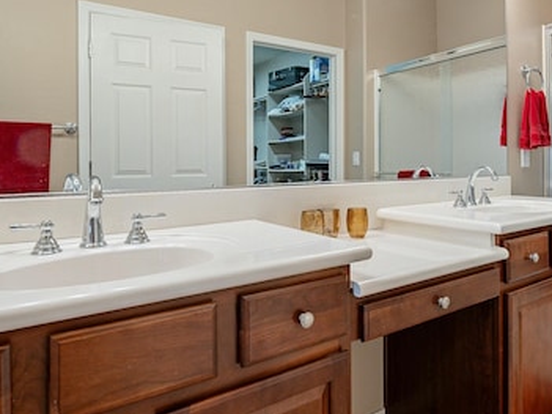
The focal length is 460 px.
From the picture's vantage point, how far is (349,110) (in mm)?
1680

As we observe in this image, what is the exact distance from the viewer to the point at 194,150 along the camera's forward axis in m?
1.39

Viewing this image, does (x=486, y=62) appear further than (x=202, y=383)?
Yes

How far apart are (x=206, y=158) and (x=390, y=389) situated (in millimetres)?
1170

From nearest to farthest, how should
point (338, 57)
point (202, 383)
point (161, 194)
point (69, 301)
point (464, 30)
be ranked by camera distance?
1. point (69, 301)
2. point (202, 383)
3. point (161, 194)
4. point (338, 57)
5. point (464, 30)

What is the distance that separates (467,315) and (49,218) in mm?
1237

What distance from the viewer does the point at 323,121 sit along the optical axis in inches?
63.9

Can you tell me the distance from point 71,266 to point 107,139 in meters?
0.38

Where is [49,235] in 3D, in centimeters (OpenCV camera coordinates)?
(-47, 5, 106)

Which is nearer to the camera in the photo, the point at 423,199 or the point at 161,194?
the point at 161,194

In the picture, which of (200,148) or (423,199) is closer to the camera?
(200,148)

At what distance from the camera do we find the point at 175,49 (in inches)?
52.5

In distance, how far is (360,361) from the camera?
5.93 feet

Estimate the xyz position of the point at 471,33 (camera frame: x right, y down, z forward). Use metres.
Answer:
(0.93, -0.83, 2.01)

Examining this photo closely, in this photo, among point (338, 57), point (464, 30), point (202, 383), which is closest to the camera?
point (202, 383)

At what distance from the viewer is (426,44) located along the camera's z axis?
6.16 ft

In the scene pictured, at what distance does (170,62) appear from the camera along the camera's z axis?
4.36ft

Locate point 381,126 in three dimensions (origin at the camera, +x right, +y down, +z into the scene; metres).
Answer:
(0.43, -0.32, 1.77)

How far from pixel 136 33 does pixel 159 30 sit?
7cm

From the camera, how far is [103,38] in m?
1.24

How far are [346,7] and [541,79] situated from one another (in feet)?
4.49

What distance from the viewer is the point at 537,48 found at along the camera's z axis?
2.27m

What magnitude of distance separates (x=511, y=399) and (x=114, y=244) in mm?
1248
